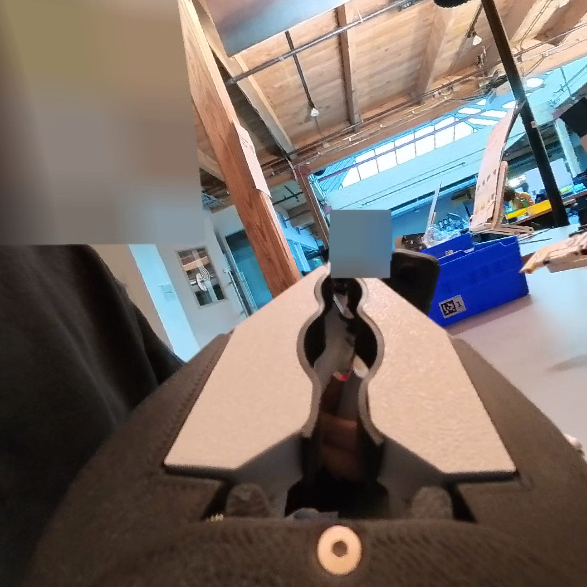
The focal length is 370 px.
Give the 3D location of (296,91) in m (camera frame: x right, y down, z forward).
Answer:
(0.103, -2.731, 5.058)

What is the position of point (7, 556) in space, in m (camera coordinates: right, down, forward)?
(-0.133, 0.126, 0.193)

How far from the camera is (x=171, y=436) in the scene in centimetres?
7.3

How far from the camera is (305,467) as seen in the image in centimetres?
7.4

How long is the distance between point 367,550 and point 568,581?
0.085 ft

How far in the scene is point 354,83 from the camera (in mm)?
4832

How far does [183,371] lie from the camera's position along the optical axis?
0.087 metres

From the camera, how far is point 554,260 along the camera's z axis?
1.065ft

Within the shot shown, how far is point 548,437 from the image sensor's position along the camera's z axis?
6.3 centimetres

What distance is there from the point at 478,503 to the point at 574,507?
1.5cm

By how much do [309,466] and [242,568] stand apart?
0.098 feet

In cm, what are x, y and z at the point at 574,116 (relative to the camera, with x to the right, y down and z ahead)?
(198.9, -124.0, 233.1)

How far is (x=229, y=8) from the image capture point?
7.627 feet

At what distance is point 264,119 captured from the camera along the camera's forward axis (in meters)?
4.946

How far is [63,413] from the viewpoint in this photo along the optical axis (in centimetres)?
24.8

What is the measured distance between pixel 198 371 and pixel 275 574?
0.155 feet
